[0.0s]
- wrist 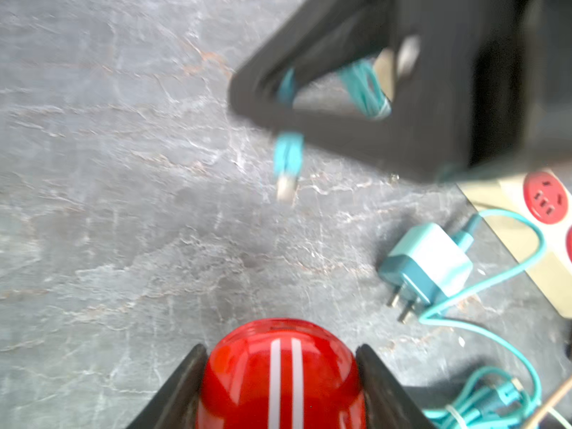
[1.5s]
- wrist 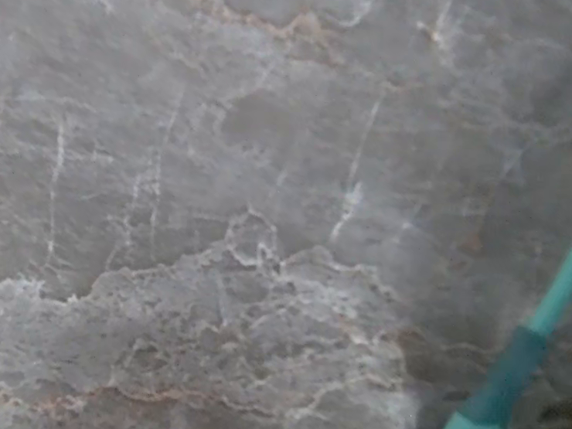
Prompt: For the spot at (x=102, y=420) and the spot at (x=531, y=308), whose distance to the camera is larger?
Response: The farther one is the spot at (x=531, y=308).

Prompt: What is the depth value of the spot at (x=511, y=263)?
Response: The camera is 12.5 centimetres from the spot at (x=511, y=263).

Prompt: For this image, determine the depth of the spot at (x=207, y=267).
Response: That's 11.0 centimetres.

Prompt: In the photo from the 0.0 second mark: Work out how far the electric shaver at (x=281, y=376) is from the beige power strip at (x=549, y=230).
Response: I'd say 21.7 centimetres.

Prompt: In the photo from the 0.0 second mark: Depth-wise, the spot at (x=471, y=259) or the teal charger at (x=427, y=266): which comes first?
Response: Going with the teal charger at (x=427, y=266).

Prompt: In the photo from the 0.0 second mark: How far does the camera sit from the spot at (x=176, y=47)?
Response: I'd estimate 17.8 centimetres.

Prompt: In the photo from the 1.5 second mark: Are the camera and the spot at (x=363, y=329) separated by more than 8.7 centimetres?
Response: Yes

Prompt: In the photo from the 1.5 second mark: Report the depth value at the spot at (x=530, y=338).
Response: 12.1 centimetres, roughly.

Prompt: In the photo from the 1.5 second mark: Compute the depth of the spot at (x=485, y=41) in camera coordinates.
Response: Maybe 13.3 centimetres.

